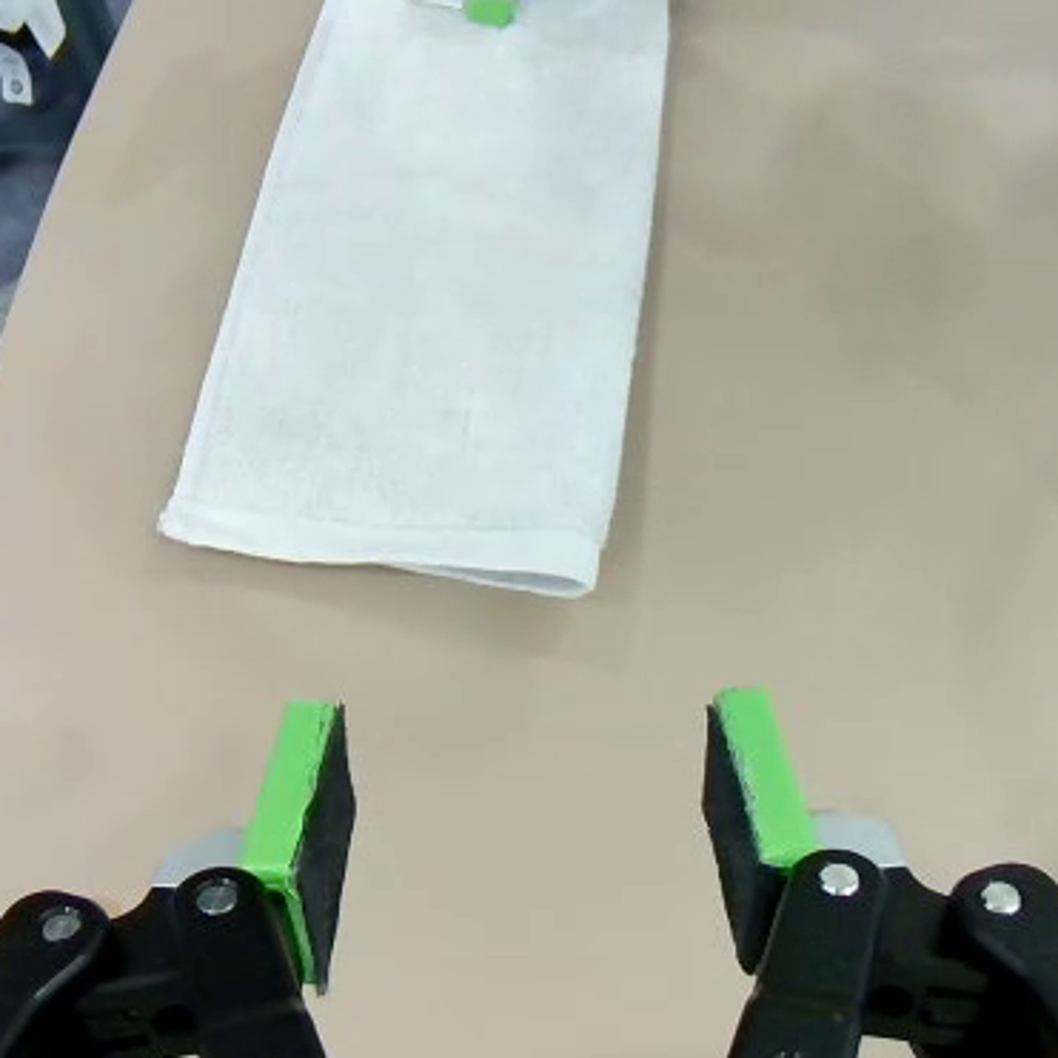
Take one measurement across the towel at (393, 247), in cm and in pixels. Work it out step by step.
Real size ≈ 18.1 cm
Edges: (248, 228), (644, 280)
Apparent size = sqrt((644 - 248)^2 + (280 - 228)^2) = 399 px
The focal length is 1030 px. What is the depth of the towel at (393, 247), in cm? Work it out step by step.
Distance from the camera = focal length * real size / apparent size = 1030 * 18.1 / 399 = 46.7 cm
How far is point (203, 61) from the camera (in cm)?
48.8
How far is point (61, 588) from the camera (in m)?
0.389
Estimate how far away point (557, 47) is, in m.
0.502
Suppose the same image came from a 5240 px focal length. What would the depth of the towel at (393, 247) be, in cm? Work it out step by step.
Distance from the camera = focal length * real size / apparent size = 5240 * 18.1 / 399 = 237.7 cm
